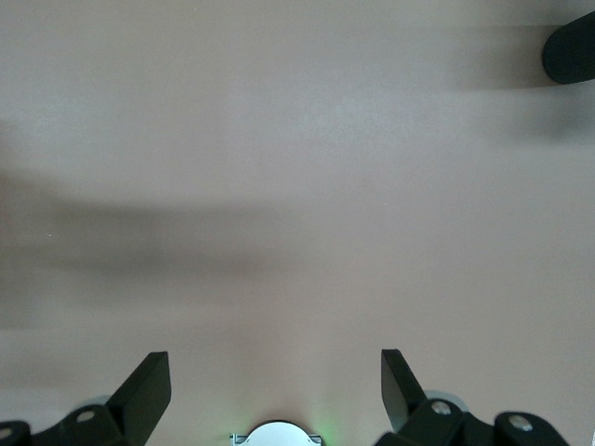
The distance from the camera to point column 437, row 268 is 679 millimeters.
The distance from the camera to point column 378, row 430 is 749 millimeters.
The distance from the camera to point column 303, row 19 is 588 millimeters.
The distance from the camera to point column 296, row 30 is 591 millimeters.
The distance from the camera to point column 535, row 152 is 638 millimeters.
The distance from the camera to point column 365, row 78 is 608 millimeters.
